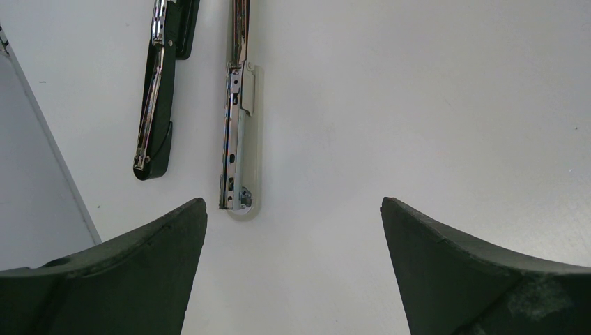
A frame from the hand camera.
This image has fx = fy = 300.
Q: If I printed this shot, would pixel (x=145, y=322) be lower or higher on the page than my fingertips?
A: Lower
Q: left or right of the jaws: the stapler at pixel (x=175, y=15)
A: Left
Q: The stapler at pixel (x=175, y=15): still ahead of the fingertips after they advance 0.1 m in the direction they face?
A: Yes
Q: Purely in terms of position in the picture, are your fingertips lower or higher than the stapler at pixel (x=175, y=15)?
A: Lower
